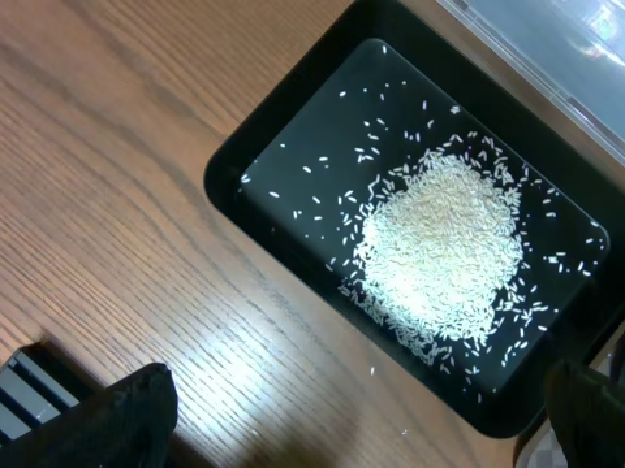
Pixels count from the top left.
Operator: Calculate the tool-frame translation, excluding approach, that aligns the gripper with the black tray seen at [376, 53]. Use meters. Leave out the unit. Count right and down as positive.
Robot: (0.014, -0.055)
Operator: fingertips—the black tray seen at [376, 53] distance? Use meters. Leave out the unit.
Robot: 0.284
